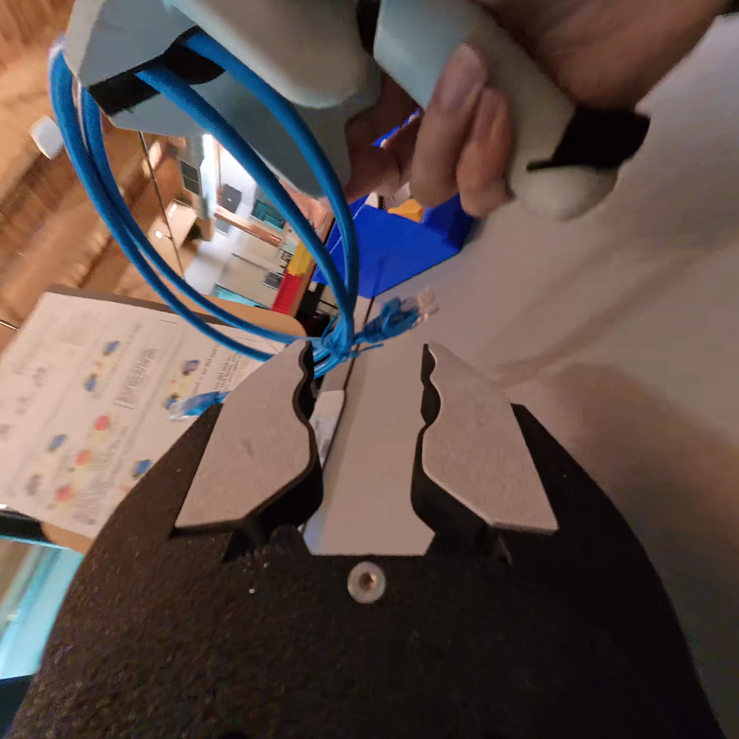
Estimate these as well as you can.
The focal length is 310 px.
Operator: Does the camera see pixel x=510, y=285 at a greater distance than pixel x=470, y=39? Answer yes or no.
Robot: Yes.
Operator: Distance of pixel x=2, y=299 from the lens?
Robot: Roughly 3258 millimetres.
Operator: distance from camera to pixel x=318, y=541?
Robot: Roughly 351 millimetres.
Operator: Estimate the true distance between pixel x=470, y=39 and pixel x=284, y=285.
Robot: Roughly 1863 millimetres.
